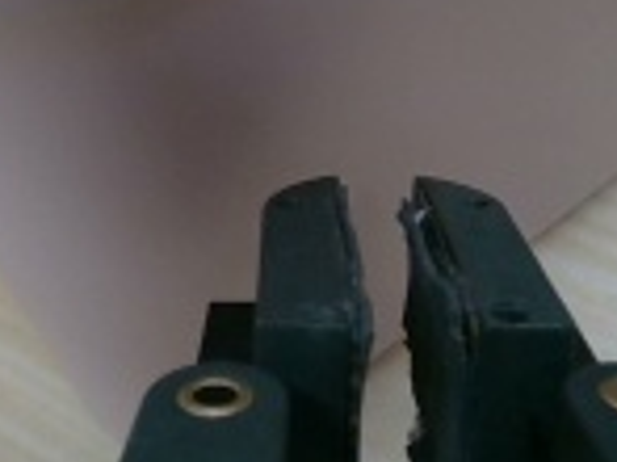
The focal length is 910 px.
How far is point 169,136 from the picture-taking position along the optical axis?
0.297ft

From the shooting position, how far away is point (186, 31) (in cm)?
9.6

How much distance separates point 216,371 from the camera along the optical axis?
0.250ft

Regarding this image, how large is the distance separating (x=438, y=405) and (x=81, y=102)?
1.93 inches

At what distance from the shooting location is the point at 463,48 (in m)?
0.12

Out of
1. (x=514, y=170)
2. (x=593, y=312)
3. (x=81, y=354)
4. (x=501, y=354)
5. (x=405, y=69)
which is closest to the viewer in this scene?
(x=501, y=354)

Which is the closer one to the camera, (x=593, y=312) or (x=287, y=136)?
(x=287, y=136)

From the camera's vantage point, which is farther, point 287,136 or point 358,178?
point 358,178

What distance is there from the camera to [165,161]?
0.09m

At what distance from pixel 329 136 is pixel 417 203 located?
0.042ft

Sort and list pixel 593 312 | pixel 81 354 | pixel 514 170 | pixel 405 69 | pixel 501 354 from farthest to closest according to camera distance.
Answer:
pixel 593 312 > pixel 514 170 > pixel 81 354 > pixel 405 69 > pixel 501 354

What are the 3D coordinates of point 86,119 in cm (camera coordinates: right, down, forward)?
(-2.5, -1.2, 10.1)

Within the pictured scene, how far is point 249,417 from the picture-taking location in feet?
0.23

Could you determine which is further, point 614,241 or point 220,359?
point 614,241

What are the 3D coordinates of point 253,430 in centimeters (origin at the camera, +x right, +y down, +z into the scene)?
(-0.4, 1.5, 6.9)

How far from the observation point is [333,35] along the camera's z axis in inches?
3.60

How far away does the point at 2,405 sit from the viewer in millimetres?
185

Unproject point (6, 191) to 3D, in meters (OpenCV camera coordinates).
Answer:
(-0.038, -0.005, 0.113)

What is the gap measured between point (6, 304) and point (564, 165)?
122mm

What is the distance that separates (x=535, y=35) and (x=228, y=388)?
85 millimetres

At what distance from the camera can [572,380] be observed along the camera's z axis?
76 mm
